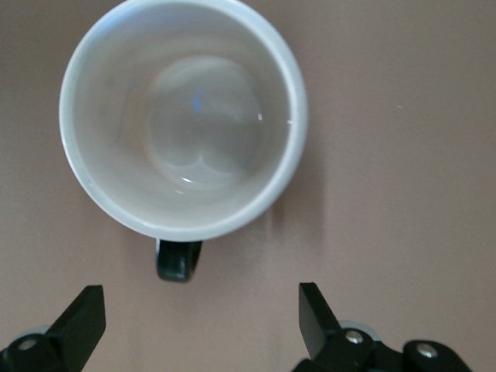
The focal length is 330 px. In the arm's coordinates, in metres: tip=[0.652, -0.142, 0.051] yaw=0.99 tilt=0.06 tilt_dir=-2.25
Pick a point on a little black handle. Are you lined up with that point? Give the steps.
Little black handle: at (178, 261)
Going straight down, the gripper lands at: (212, 251)
Offset right in the picture ≈ -0.010 m
Offset up in the picture ≈ 0.019 m (measured parallel to the ground, though from here the point appears below the landing spot)
Picture right, in the arm's axes = (cos(yaw), sin(yaw)) = (cos(0.99), sin(0.99)) = (0.549, 0.836)
Picture up, in the arm's axes = (-sin(yaw), cos(yaw)) = (-0.836, 0.549)
Move = offset right × picture right + offset up × picture up = -0.010 × (0.549, 0.836) + 0.019 × (-0.836, 0.549) = (-0.021, 0.002) m
Goal = tip + move = (0.652, -0.142) + (-0.021, 0.002) = (0.631, -0.140) m
Distance to move = √((-0.021)² + 0.002²) = 0.021 m
Lined up (within 0.02 m)? 0.021 ≥ 0.02, so no
